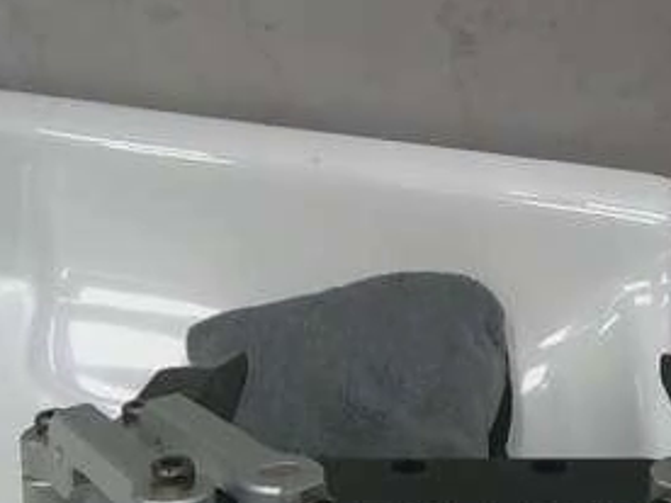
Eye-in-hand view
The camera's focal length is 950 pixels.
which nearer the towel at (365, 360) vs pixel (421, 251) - The towel at (365, 360).
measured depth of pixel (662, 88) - 12 inches.
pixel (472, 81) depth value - 13 inches.
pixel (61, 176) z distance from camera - 13 inches.
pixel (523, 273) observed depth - 13 inches.
